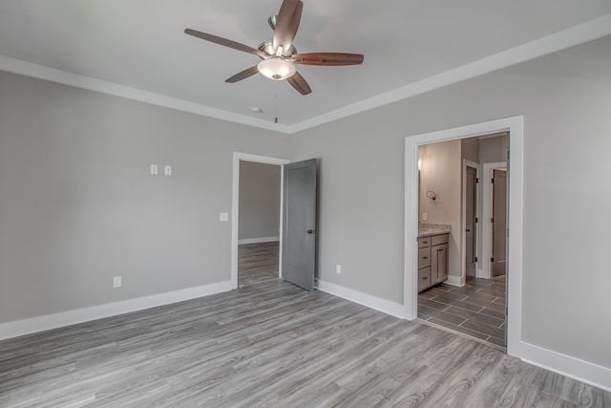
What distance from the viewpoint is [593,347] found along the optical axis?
2107 mm

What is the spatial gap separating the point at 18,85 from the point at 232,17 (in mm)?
2505

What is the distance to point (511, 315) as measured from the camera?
2469 millimetres

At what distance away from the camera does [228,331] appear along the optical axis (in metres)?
2.96

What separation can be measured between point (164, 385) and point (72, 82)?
3297mm

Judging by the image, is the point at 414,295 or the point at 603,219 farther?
the point at 414,295

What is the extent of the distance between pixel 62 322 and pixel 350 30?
4.14 meters

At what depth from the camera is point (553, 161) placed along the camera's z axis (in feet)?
7.50

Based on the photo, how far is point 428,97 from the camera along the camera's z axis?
3115 millimetres

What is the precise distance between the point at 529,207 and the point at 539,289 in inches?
27.6

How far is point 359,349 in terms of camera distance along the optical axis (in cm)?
261

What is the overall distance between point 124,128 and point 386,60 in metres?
3.16

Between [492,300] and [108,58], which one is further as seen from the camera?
[492,300]

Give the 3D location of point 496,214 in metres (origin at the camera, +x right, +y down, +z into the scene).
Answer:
(3.71, 0.20, 5.30)

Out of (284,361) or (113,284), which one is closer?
(284,361)

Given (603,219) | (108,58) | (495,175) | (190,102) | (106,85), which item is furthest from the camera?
(495,175)

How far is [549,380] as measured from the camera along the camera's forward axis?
214 cm

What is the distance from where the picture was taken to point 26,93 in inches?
112

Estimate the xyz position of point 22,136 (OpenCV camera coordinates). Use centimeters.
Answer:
(-292, -70, 282)

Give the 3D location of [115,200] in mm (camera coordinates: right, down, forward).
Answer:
(-2310, -47, 3330)

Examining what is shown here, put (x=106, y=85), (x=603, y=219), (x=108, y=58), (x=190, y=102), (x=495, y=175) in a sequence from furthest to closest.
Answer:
(x=495, y=175), (x=190, y=102), (x=106, y=85), (x=108, y=58), (x=603, y=219)

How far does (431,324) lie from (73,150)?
4.52 metres

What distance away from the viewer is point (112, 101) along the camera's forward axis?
331cm
